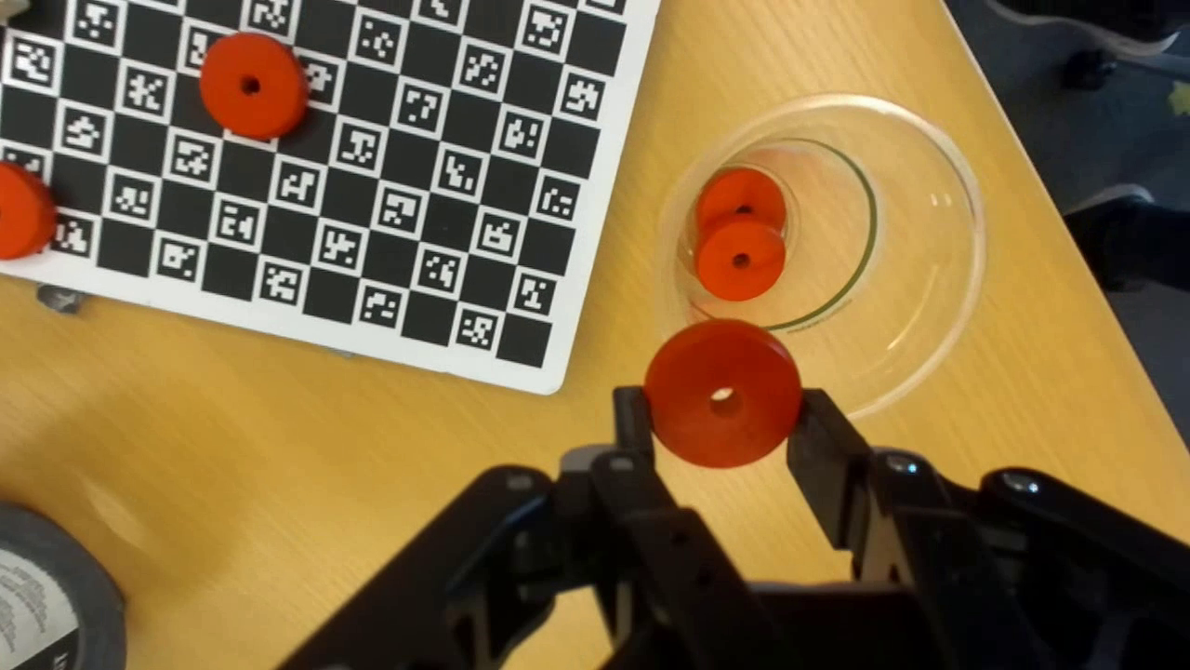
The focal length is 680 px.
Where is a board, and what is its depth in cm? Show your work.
Location: (530, 371)
Opposite edges: (72, 197), (609, 197)
Apparent size = 609 − 72 = 537 px
Physical size ≈ 20.7 cm
Depth = focal length × physical size ÷ apparent size = 680 × 20.7 ÷ 537 = 26.2 cm
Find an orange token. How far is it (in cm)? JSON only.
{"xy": [724, 348], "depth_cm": 15.4}
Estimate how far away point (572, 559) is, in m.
0.118
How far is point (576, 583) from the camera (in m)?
0.121
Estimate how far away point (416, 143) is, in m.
0.266
